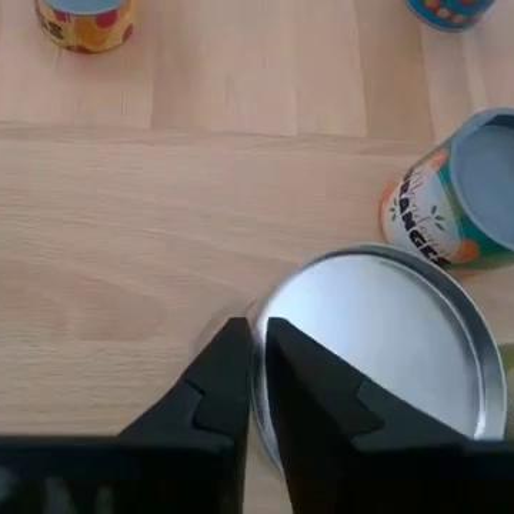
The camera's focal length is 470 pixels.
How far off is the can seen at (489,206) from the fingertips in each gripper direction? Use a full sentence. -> The gripper-frame move from the fingertips to the can seen at (489,206) is 10.1cm right, 0.9cm up and 8.5cm forward.
